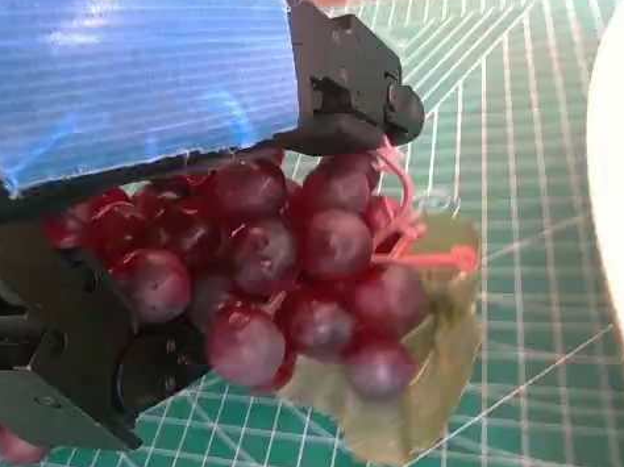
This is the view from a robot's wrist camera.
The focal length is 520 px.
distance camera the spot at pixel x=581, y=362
~0.136 m
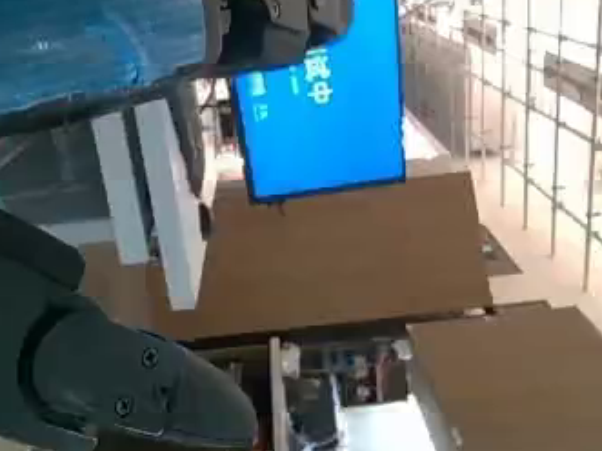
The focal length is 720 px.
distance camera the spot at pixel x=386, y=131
~1.546 m
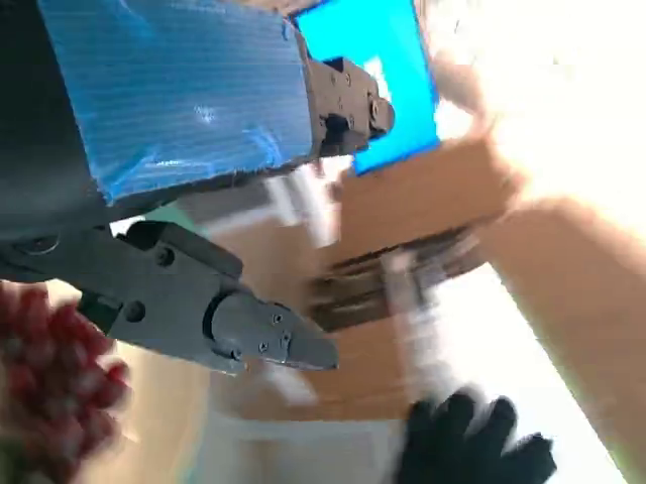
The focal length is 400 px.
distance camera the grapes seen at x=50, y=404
~0.252 m
